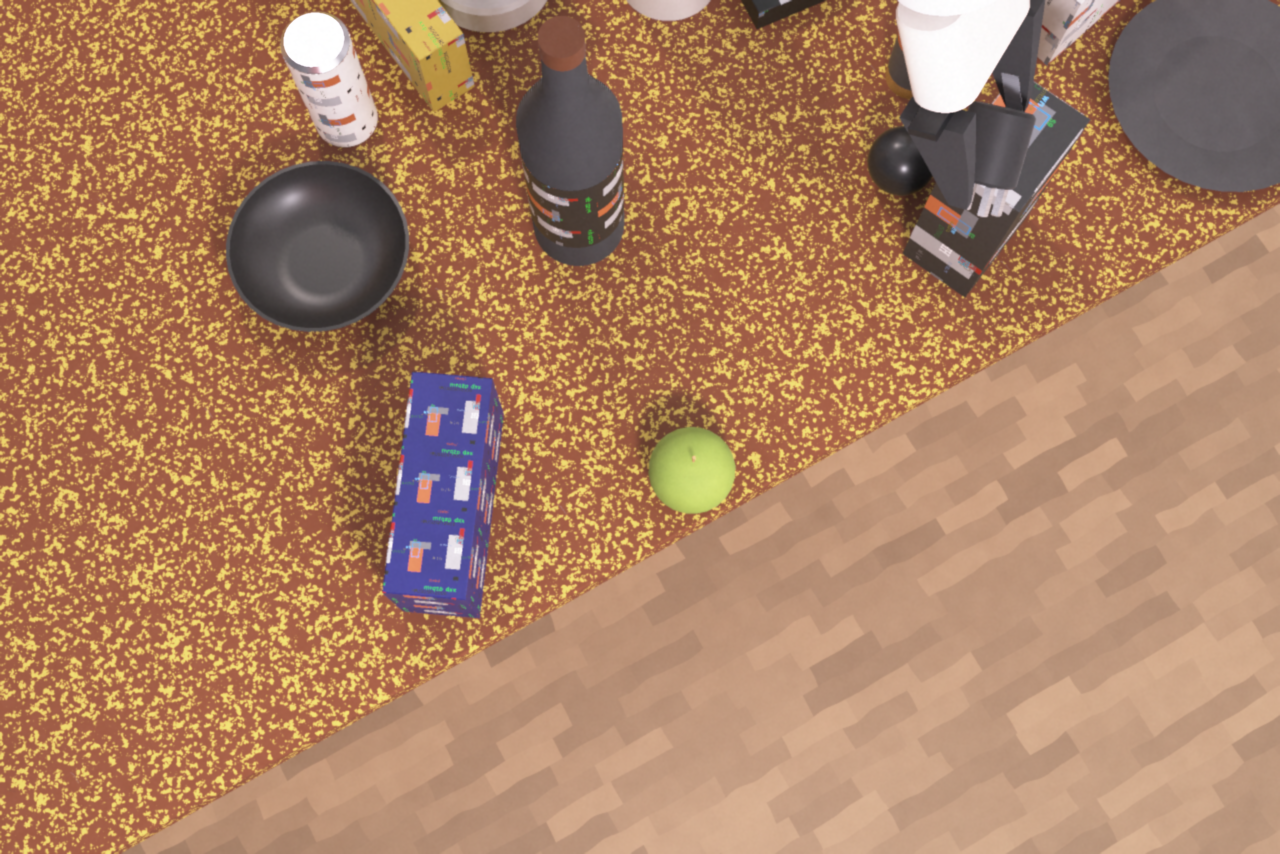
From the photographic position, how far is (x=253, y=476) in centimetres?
115.8

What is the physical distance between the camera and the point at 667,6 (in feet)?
4.073

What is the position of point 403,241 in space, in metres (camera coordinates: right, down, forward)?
(-0.192, -0.150, 1.180)

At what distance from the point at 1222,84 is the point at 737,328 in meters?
0.473

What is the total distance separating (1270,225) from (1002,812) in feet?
2.870

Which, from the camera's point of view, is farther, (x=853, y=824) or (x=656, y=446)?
(x=853, y=824)

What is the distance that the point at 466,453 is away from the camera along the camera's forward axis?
1.061 metres

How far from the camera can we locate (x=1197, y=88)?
1.244m

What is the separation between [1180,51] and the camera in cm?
125.3

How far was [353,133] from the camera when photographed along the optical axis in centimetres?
120.8

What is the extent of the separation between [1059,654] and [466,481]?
1.039 m

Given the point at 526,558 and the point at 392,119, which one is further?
the point at 392,119

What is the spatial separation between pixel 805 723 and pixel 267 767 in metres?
0.855

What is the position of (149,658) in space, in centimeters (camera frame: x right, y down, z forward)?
(-37.8, 17.8, 112.0)

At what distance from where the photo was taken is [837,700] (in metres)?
1.810

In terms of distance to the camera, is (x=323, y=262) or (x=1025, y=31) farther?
(x=323, y=262)

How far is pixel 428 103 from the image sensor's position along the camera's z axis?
1235mm
